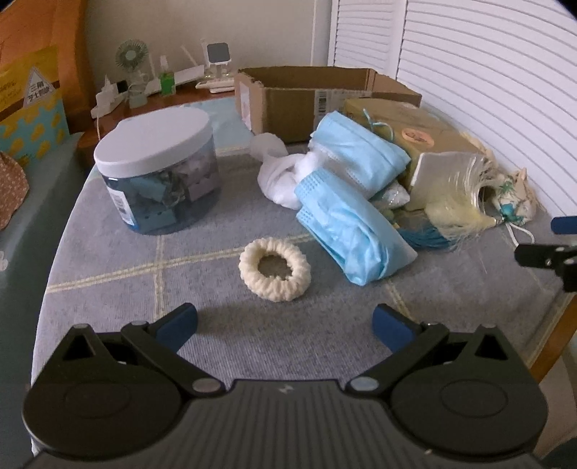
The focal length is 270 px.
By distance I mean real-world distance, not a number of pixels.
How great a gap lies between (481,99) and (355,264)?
414 millimetres

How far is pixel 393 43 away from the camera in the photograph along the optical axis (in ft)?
1.499

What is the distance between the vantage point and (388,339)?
11.8 centimetres

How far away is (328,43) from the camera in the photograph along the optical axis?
80.7 centimetres

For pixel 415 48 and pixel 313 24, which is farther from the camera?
pixel 313 24

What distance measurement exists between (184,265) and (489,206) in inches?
11.94

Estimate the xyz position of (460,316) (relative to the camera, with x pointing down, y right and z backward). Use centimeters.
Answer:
(4.9, 11.7, -14.7)

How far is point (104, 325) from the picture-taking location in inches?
5.59

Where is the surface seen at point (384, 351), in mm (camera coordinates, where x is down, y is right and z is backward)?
(62, 56, -136)

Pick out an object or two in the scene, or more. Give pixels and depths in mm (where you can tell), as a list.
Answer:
- lidded plastic jar (160, 169): 161 mm
- cream knitted ring (274, 271)
- small fan (132, 58): 525 mm
- open cardboard box (307, 97): 253 mm

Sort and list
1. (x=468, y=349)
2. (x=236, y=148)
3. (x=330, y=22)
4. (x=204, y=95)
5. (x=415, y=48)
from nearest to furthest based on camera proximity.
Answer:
(x=468, y=349), (x=236, y=148), (x=415, y=48), (x=204, y=95), (x=330, y=22)

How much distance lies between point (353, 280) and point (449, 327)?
0.239 feet

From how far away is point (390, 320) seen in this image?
11.7 centimetres

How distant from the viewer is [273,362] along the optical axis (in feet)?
0.437

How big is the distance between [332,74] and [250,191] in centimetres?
27.6

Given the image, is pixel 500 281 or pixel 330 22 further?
pixel 330 22

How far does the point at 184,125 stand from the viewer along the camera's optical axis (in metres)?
0.179

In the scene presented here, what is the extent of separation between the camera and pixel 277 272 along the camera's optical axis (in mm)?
174
